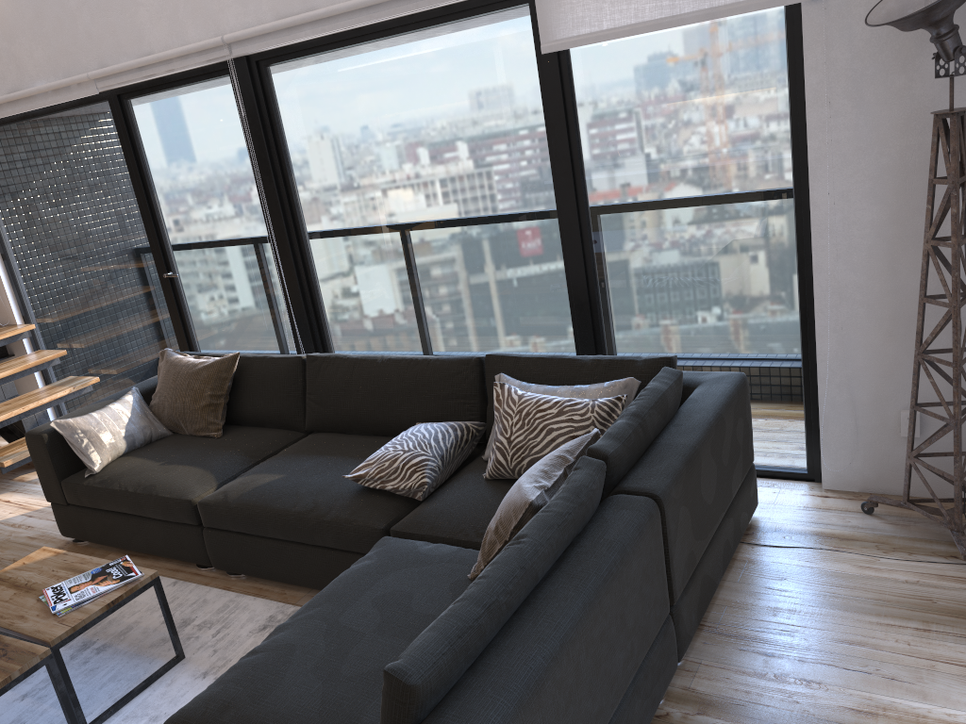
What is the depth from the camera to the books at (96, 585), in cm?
276.5
